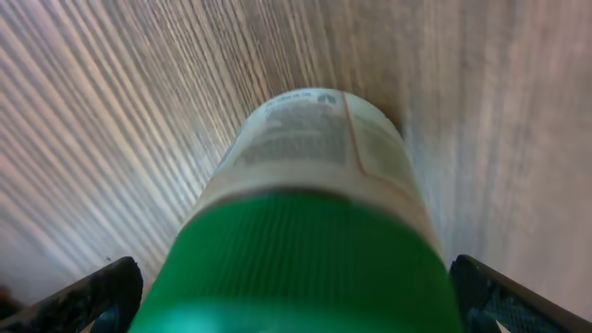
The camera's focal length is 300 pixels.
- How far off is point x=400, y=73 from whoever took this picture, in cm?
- 10.2 centimeters.
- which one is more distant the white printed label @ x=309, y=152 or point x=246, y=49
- Point x=246, y=49.
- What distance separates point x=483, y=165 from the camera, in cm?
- 11.8 centimeters.
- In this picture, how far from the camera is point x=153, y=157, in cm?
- 13.5 centimeters.
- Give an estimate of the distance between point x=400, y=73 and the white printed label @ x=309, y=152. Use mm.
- 51 millimeters.
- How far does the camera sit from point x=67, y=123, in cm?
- 13.0 centimeters.
